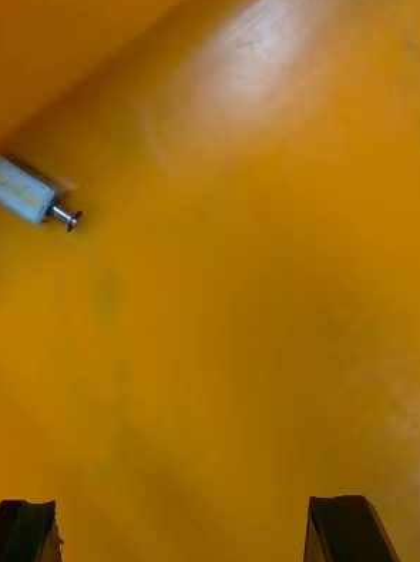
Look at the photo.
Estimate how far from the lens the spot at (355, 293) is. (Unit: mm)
around 160 millimeters
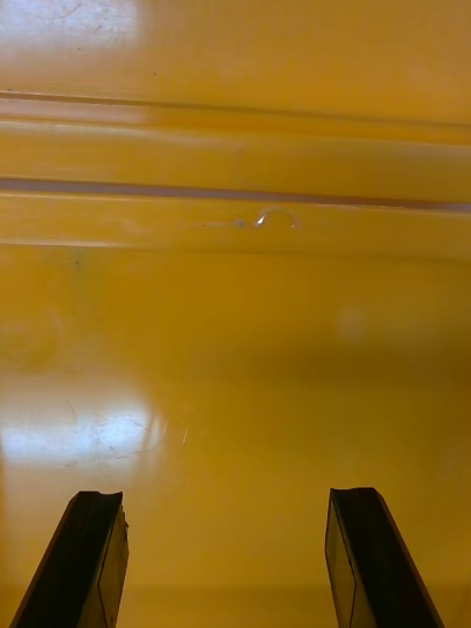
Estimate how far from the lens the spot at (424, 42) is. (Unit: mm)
around 160 millimeters
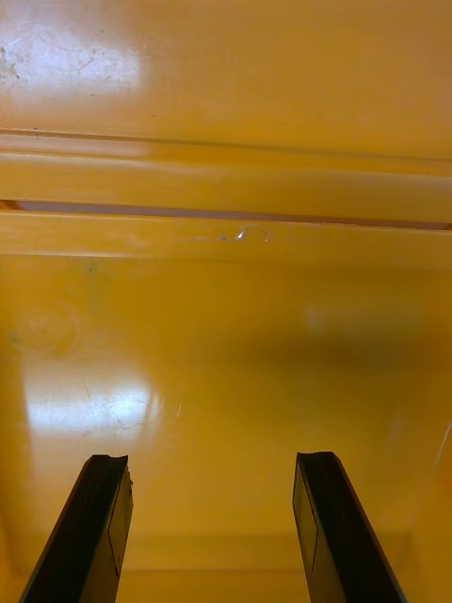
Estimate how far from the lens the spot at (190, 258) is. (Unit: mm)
around 125 millimeters
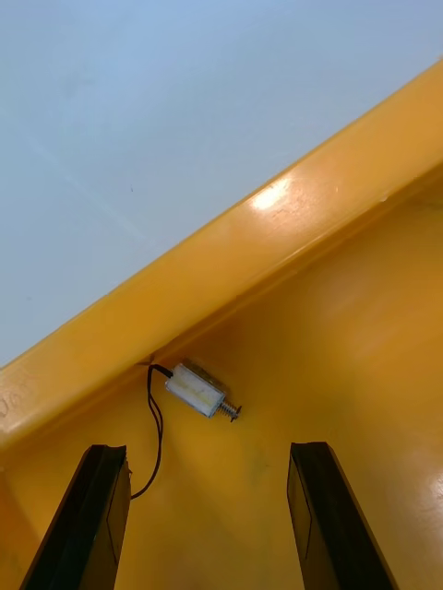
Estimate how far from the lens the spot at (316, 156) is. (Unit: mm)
around 70 millimeters
